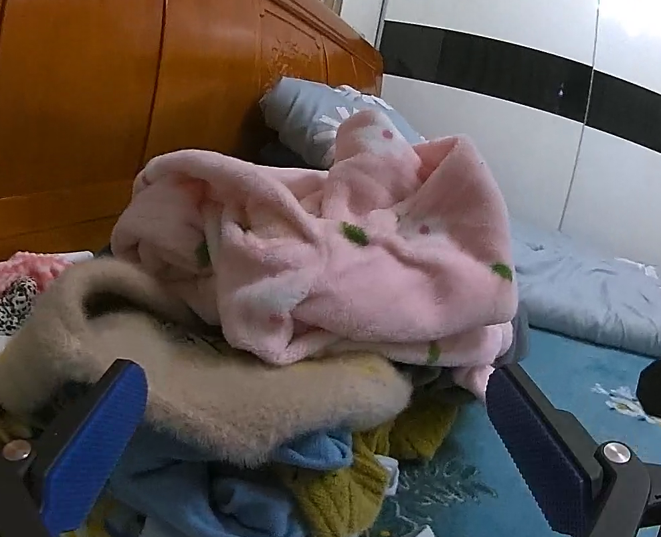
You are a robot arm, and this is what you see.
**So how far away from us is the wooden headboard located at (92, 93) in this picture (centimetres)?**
41.7 centimetres from the camera.

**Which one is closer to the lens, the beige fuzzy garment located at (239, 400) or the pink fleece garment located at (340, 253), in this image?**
Pretty sure it's the beige fuzzy garment.

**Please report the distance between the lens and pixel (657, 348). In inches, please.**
Looks like 23.5 inches.

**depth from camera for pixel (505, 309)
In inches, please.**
It's 9.4 inches away.

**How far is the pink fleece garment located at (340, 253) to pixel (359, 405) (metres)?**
They're about 0.076 metres apart.

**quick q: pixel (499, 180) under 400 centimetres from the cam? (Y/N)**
Y

